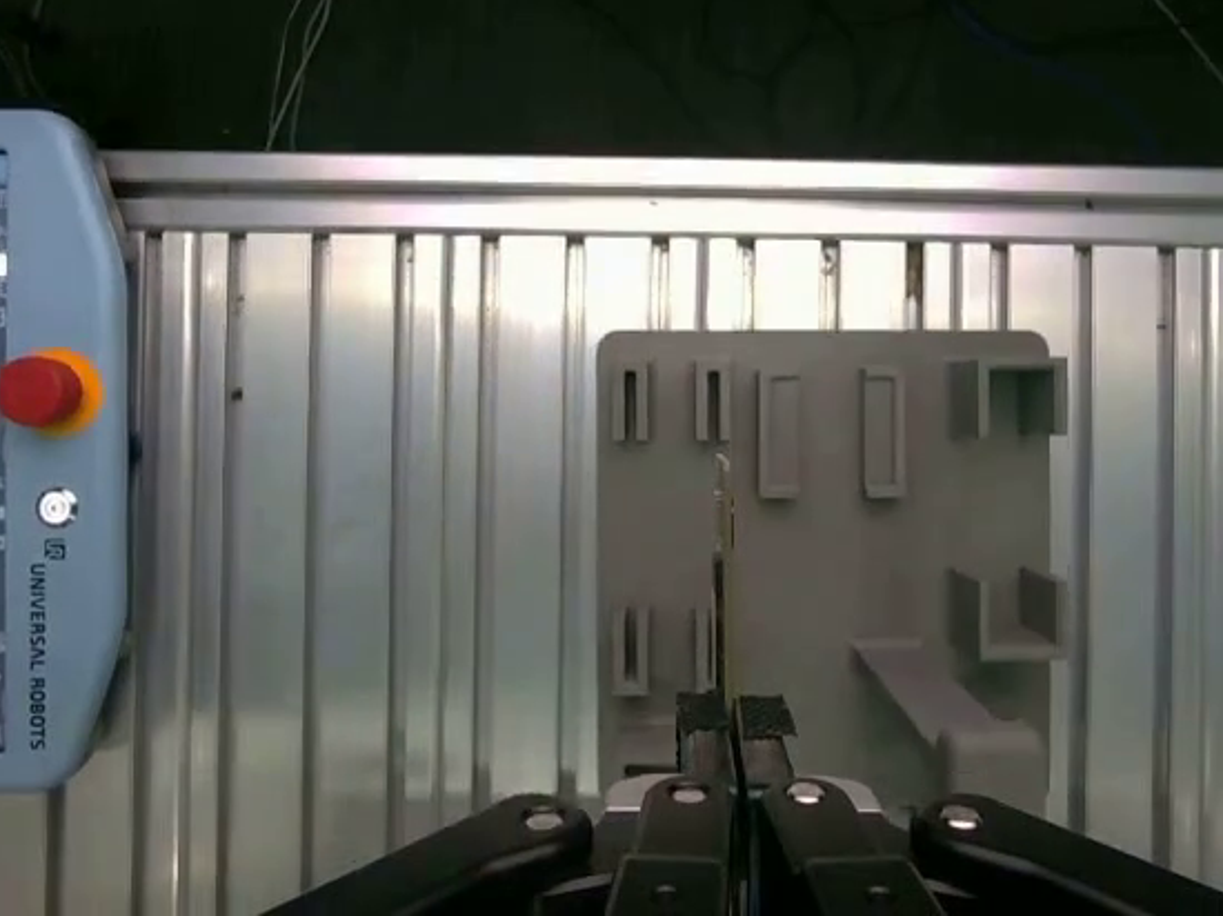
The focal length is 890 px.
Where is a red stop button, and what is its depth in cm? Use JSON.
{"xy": [41, 387], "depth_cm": 35.7}
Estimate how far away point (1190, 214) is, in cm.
41.3
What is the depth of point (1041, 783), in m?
0.263
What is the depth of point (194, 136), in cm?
125.3
